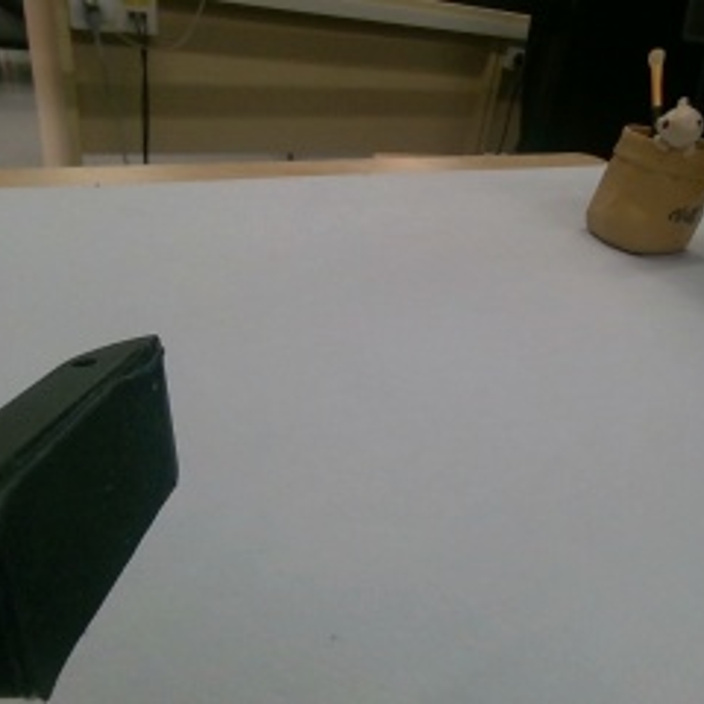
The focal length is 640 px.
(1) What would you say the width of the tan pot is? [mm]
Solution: Best guess: 75 mm.
